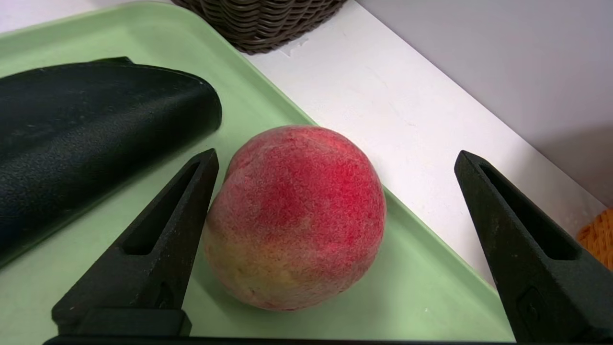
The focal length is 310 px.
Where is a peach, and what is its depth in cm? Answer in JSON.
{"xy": [292, 236], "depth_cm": 9.6}
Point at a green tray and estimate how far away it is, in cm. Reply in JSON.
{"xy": [420, 298], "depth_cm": 16.8}
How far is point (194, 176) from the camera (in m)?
0.100
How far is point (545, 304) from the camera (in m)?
0.068
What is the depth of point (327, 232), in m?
0.098
